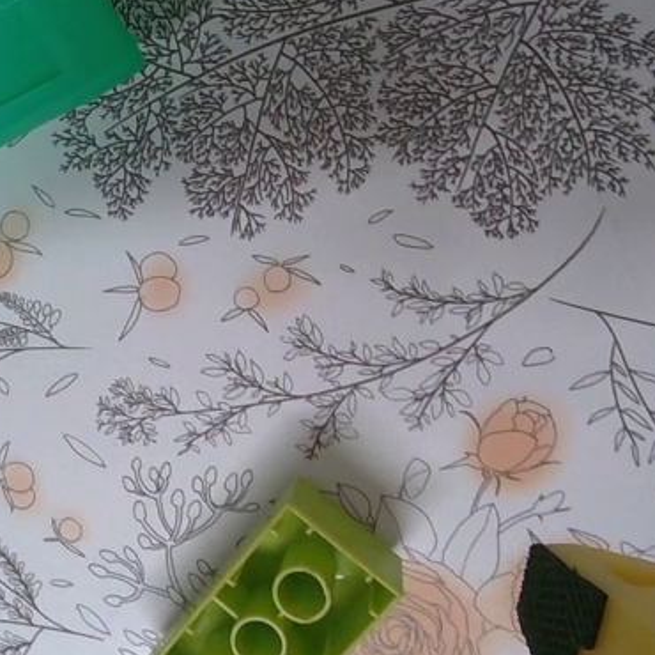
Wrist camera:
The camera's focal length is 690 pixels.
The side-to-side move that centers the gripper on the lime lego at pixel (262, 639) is 0.6 centimeters to the right.
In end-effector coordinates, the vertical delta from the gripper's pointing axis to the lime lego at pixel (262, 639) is 6.3 centimeters down.
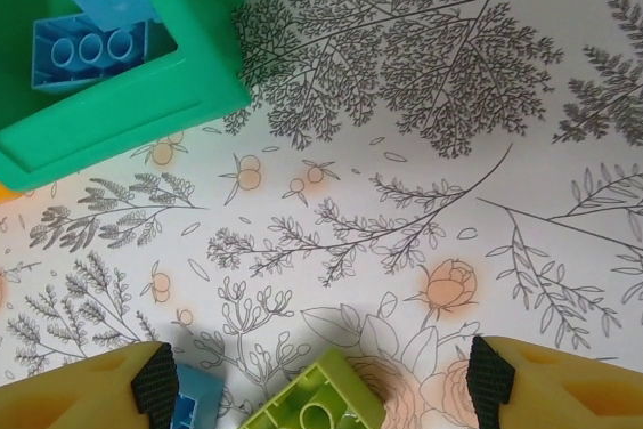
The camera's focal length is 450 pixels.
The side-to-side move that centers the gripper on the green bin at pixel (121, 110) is 7.5 centimeters to the left.
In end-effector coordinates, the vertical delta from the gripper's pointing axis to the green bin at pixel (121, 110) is 2.8 centimeters up.
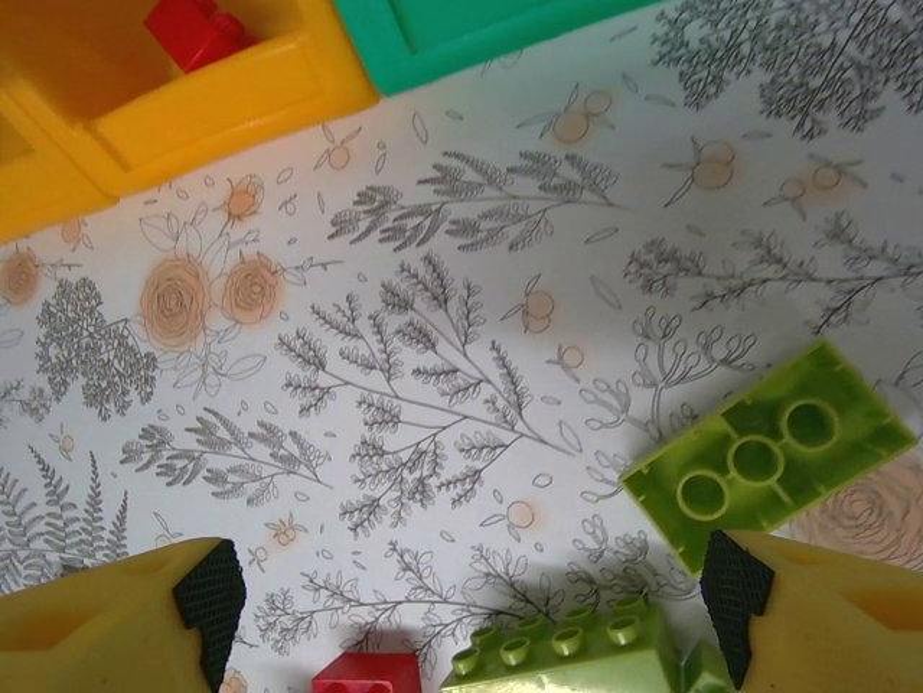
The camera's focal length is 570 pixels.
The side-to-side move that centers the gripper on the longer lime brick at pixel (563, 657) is 2.6 centimeters to the right.
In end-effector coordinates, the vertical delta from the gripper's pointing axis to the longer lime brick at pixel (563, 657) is 6.9 centimeters down.
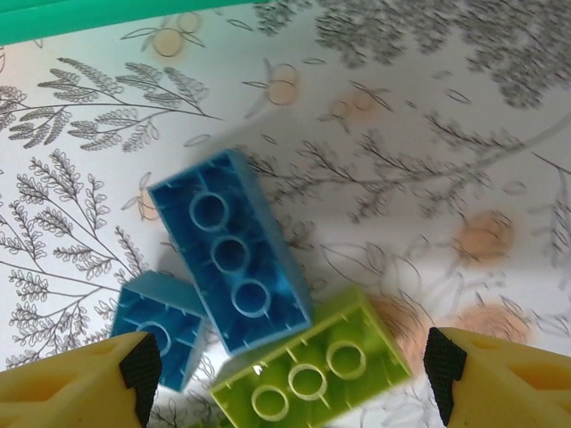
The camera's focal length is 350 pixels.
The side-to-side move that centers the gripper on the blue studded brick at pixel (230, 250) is 2.1 centimeters to the left.
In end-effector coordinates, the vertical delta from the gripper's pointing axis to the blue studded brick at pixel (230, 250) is 0.8 centimeters up.
